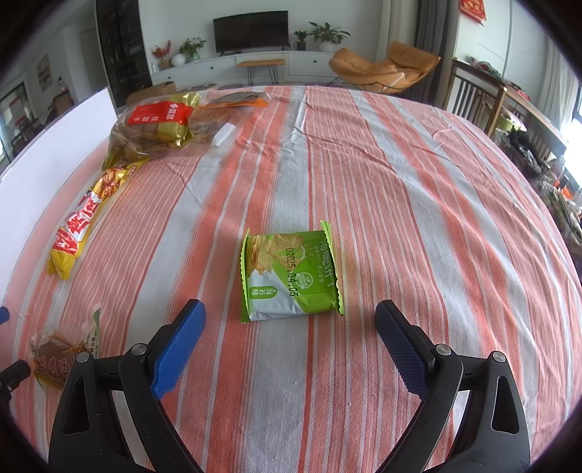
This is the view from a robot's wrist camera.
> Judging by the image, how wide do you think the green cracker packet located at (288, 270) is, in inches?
roughly 1.9 inches
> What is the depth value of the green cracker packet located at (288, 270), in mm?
roughly 119 millimeters
